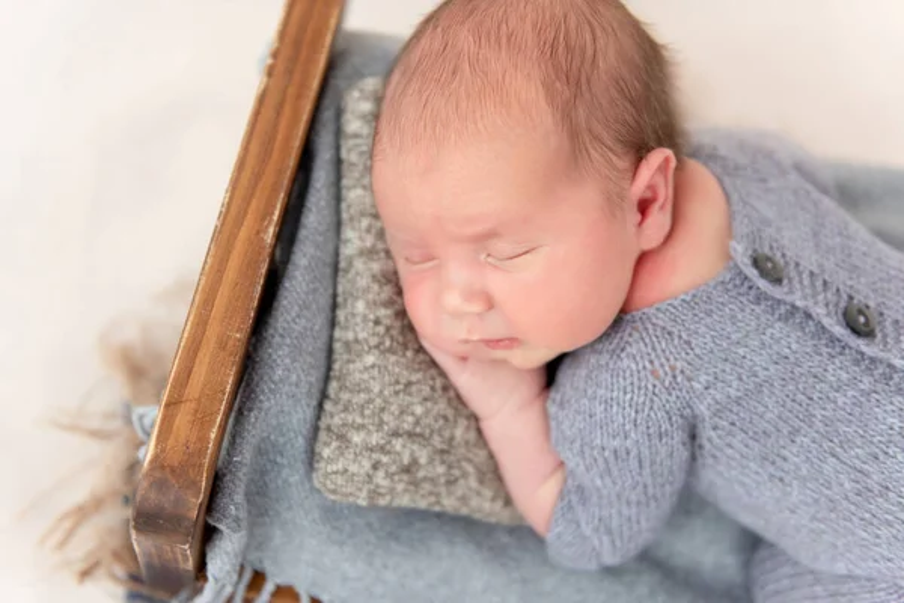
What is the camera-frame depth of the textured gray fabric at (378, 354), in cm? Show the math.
Edges: (358, 80), (500, 525)
True span parallel to the image plane: about 17.0 cm
Span in the image = sqrt((500 - 358)^2 + (525 - 80)^2) = 467 px
Focal length: about 1240 px
Depth = focal length * true span / span in the image = 1240 * 17.0 / 467 = 45.1 cm
